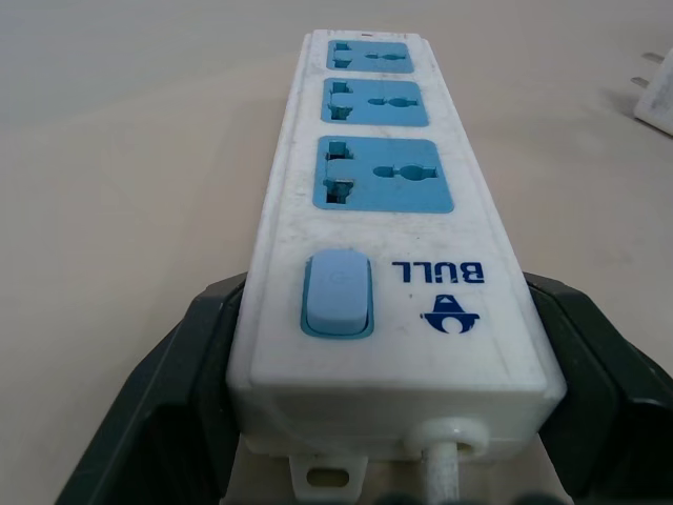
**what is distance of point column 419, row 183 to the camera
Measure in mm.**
Approximately 100 mm.

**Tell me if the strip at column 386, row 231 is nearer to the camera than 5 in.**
Yes.

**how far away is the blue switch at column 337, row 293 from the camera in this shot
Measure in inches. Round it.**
Approximately 3 in.

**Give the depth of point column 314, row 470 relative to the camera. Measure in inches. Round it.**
Approximately 3 in.

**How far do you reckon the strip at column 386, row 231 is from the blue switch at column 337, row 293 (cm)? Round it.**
Approximately 2 cm.

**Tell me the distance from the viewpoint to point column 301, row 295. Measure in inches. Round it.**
Approximately 3 in.

